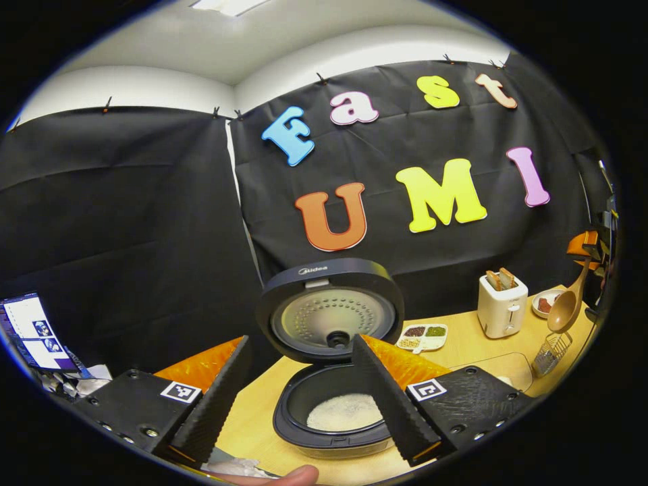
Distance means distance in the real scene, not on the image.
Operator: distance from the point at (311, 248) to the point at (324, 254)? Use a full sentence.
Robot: Measured point to point, the point at (311, 248) and the point at (324, 254) are 2.7 in apart.
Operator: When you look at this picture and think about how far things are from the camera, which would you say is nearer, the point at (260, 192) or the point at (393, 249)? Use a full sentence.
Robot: Of the point at (260, 192) and the point at (393, 249), the lower depth value goes to the point at (393, 249).
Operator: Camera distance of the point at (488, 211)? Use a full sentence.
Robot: The distance between the lens and the point at (488, 211) is 24.3 in.
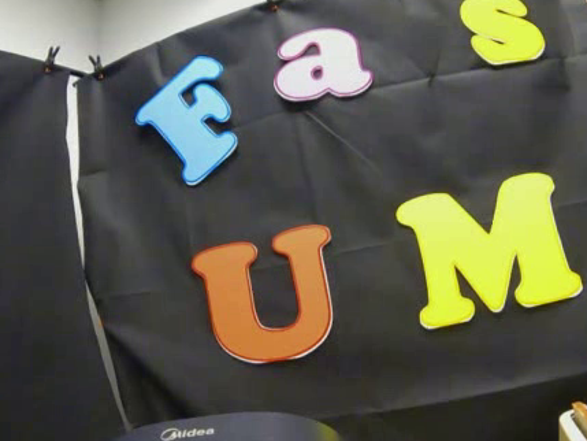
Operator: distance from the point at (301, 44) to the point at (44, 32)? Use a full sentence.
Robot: Measured point to point, the point at (301, 44) and the point at (44, 32) are 49.5 in apart.
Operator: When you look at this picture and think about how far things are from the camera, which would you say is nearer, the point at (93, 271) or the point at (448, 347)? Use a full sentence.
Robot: Of the point at (93, 271) and the point at (448, 347), the lower depth value goes to the point at (448, 347).
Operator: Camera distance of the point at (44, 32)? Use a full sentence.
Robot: The distance between the lens and the point at (44, 32) is 58.6 in.
